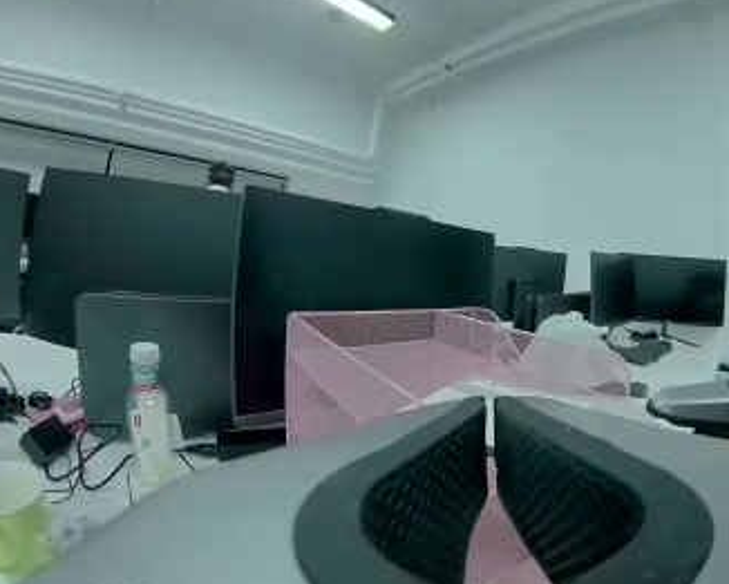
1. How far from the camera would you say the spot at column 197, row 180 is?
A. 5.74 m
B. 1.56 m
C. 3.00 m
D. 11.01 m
C.
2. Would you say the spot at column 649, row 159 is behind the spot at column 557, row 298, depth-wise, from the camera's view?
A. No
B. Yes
B.
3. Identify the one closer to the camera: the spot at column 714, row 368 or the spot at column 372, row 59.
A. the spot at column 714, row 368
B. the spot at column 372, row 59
A.
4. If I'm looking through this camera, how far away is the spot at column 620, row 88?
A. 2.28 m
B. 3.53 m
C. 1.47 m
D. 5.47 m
C.
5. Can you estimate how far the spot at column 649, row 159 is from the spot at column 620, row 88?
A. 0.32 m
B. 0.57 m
B.
